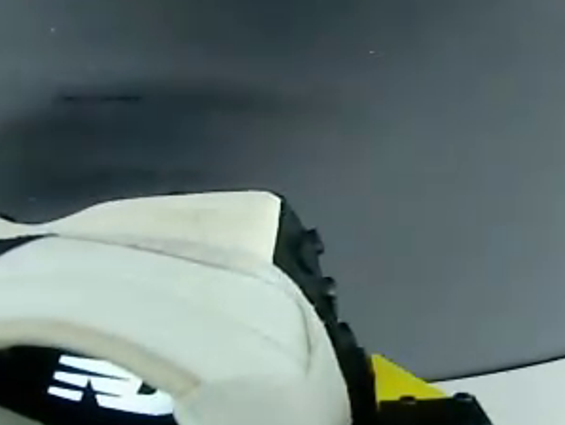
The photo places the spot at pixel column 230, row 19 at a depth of 25.6 centimetres.
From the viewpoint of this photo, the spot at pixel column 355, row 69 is 26.8 centimetres away.
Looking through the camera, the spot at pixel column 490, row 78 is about 26.8 centimetres away.
